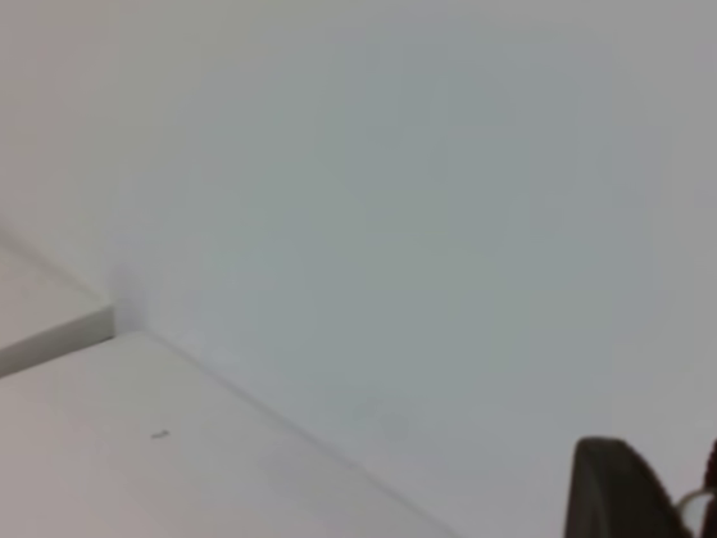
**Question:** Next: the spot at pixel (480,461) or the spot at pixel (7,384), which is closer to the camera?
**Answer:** The spot at pixel (480,461).

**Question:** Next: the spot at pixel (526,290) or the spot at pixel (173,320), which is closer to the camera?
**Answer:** The spot at pixel (526,290).

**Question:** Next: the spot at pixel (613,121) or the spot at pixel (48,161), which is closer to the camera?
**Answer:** The spot at pixel (613,121).

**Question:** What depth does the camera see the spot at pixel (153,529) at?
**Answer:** 18.2 inches.

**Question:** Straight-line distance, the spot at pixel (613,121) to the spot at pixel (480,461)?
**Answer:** 8.4 inches.

